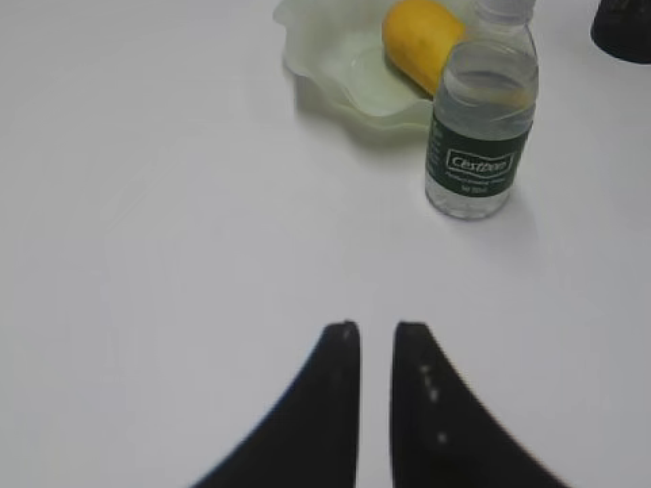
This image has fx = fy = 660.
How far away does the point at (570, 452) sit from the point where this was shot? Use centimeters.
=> Roughly 36.0 centimeters from the viewpoint.
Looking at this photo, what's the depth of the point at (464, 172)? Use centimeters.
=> The camera is 42.6 centimeters from the point at (464, 172).
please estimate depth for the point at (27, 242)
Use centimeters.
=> Depth: 44.6 centimeters.
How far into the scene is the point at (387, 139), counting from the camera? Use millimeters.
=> Maybe 511 millimeters.
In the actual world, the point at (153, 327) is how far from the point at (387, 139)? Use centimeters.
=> Roughly 22.4 centimeters in a straight line.
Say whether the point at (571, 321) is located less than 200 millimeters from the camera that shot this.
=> no
